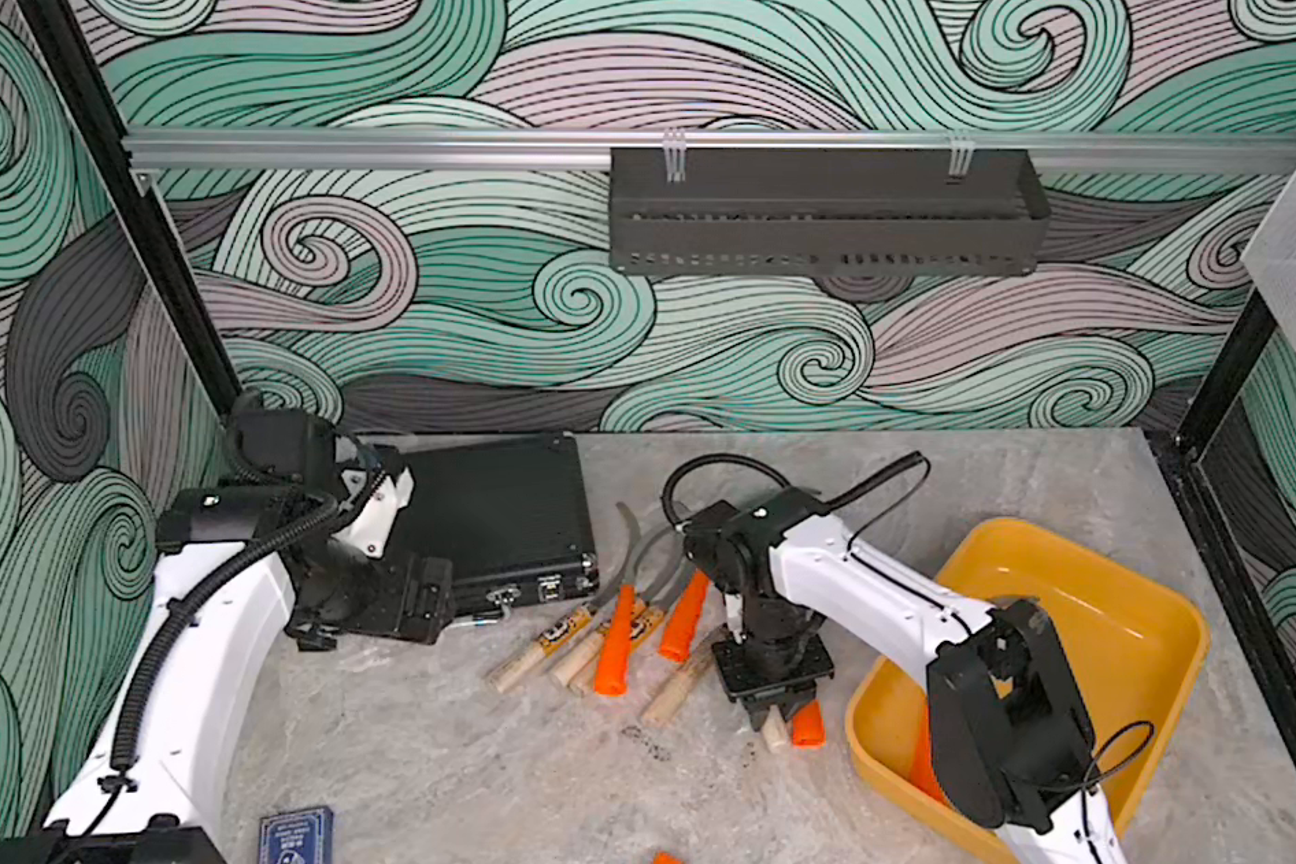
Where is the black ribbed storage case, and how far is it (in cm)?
(481, 511), 123.2 cm
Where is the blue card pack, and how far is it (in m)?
(293, 845), 0.882 m
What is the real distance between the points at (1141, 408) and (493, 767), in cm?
90.0
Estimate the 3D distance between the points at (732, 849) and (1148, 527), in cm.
62.7
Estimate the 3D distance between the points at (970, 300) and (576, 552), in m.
0.535
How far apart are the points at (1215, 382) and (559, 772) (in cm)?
89.9
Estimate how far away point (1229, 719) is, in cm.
99.3
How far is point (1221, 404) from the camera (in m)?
1.207
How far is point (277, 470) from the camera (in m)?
0.650
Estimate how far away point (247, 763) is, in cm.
95.5
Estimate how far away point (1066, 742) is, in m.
0.645
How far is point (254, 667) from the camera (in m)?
0.542
